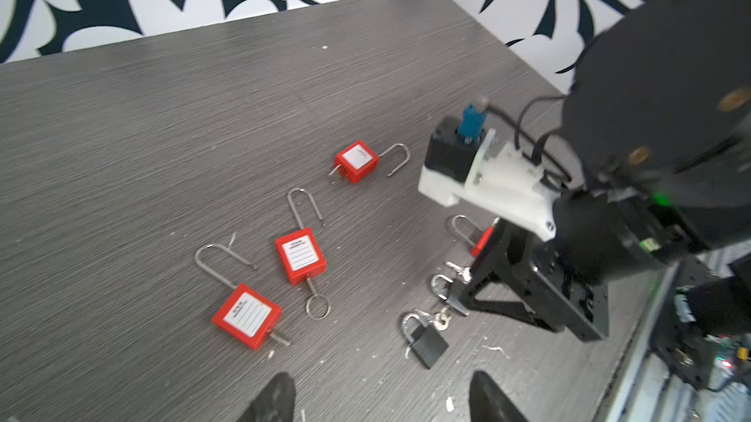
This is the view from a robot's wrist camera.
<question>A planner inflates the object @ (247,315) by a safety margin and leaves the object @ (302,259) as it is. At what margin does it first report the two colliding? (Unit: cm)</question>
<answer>2.4 centimetres.</answer>
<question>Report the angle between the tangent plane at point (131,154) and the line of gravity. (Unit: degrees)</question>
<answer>90°.</answer>
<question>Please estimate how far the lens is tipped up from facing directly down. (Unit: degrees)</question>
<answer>35°.</answer>
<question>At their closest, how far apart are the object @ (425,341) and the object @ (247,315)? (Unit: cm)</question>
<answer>11.3 centimetres.</answer>
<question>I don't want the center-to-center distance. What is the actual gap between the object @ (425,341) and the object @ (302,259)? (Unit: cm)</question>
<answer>7.7 centimetres.</answer>
